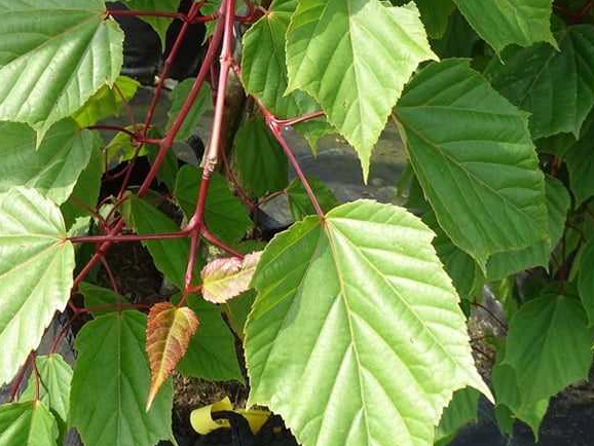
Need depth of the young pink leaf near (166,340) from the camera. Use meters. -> Around 0.502 meters
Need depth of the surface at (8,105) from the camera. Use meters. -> Around 0.522 meters
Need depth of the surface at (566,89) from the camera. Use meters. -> Around 0.643 meters
